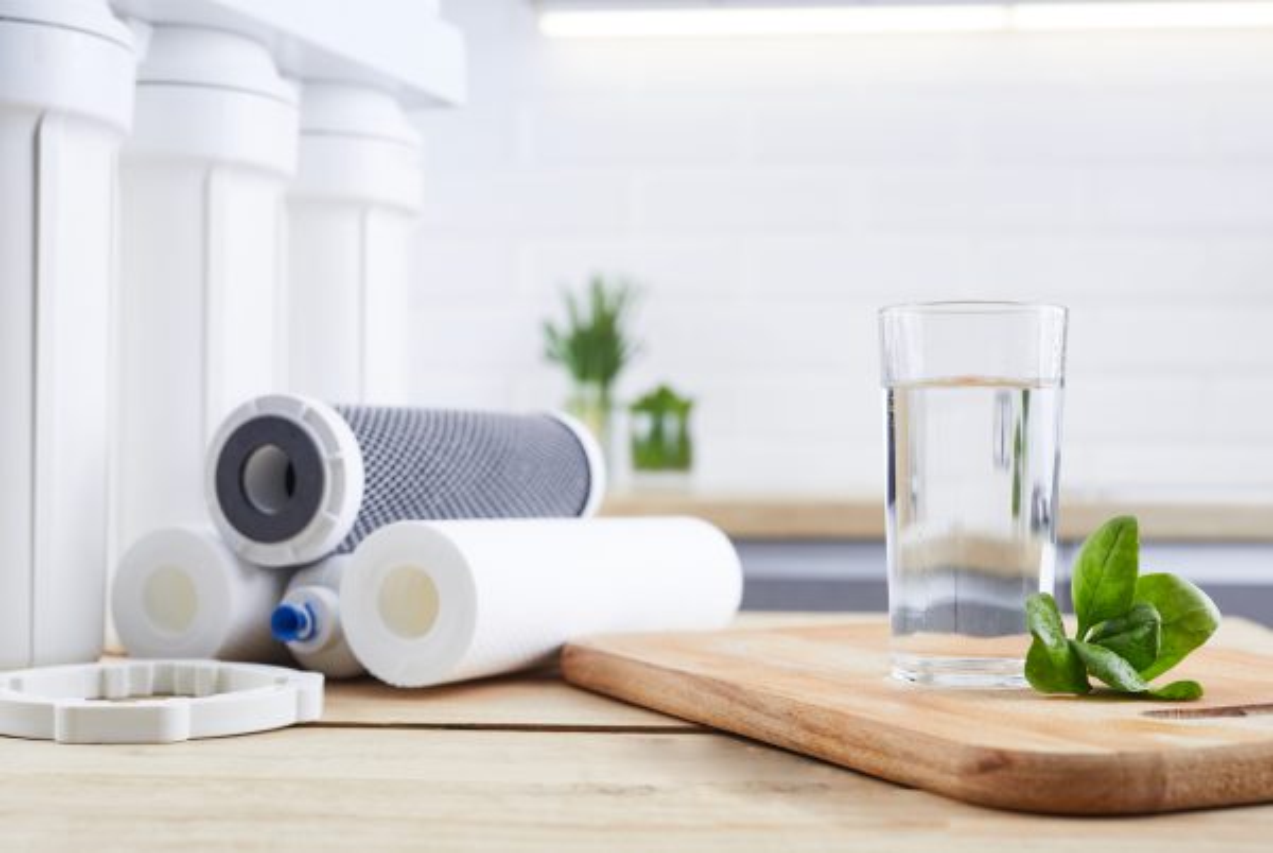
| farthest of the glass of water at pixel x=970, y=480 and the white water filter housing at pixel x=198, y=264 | the white water filter housing |
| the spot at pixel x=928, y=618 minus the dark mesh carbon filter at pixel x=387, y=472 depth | -16 centimetres |
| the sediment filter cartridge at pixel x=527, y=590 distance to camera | 112 centimetres |
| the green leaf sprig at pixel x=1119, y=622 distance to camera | 98 centimetres |
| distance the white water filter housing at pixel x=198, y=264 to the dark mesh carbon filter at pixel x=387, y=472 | 17 centimetres |
